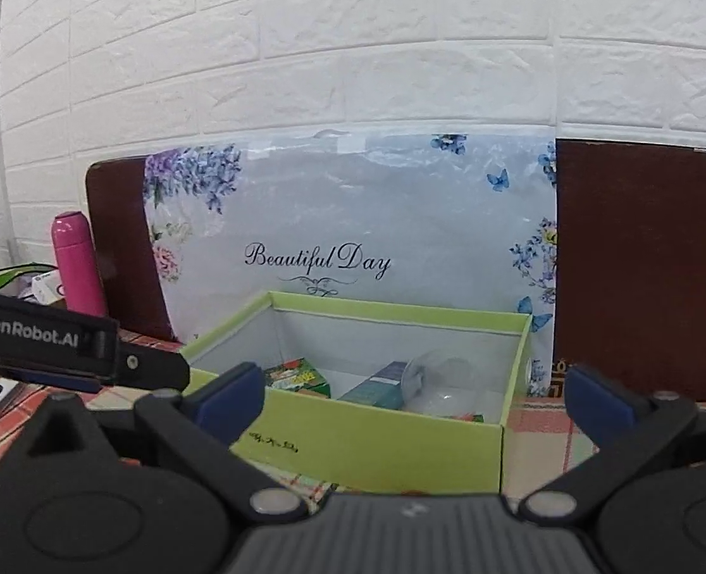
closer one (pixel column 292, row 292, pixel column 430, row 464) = Pixel column 430, row 464.
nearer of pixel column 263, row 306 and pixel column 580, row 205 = Pixel column 580, row 205.
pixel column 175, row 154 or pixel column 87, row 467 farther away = Pixel column 175, row 154.
